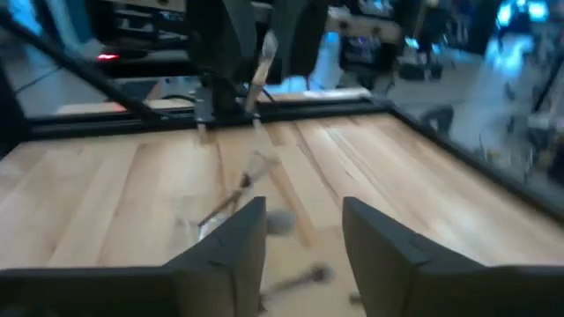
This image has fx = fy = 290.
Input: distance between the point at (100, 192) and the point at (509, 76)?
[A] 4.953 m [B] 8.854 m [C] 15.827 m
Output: [A]
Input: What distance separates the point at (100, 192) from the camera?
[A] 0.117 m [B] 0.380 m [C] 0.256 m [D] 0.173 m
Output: [B]
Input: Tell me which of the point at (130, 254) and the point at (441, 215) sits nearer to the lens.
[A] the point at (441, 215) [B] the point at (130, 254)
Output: [B]
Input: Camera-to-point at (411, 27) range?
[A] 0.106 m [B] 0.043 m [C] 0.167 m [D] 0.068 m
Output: [C]
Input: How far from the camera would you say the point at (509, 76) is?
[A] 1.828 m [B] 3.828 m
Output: [B]
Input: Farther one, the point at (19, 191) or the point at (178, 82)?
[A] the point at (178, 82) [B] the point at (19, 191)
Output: [A]
